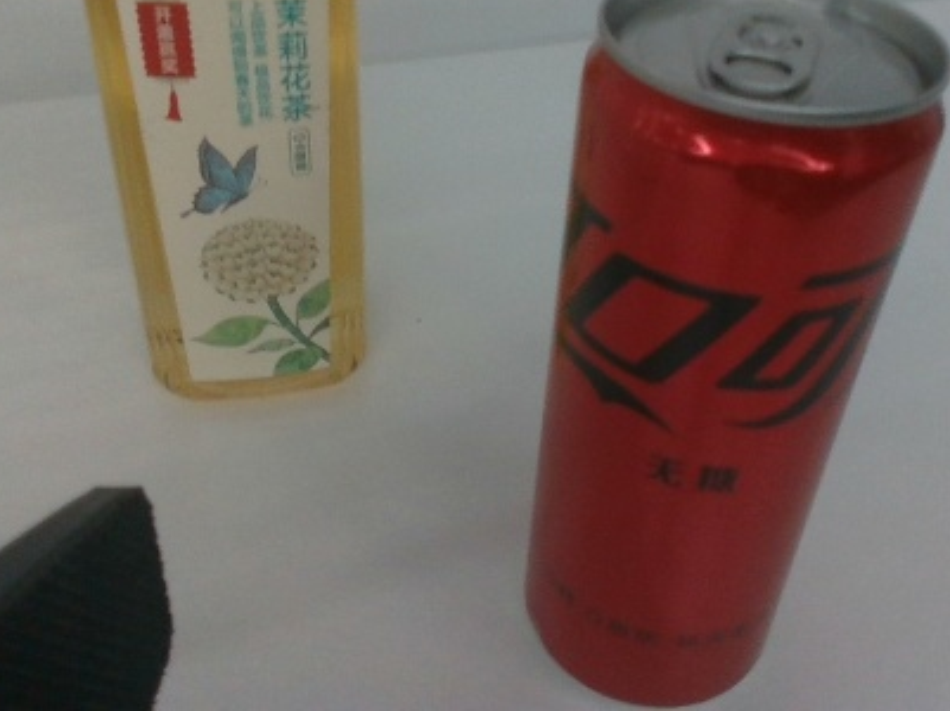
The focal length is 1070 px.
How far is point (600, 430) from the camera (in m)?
0.192
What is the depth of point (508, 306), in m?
0.346
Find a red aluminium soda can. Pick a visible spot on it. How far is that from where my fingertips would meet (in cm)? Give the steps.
Where the fingertips would meet: pixel (579, 547), depth ≈ 11.9 cm
Red aluminium soda can: pixel (764, 74), depth ≈ 15.7 cm
Ahead = object depth − fingertip depth = 15.7 − 11.9 = 3.8 cm
Right of the fingertips ≈ 2.8 cm
Down from the fingertips ≈ -6.0 cm
Straight-line distance = √(ahead² + right² + down²) = √(3.8² + 2.8² + (-6.0)²) = 7.6 cm
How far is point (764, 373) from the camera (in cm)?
17.2
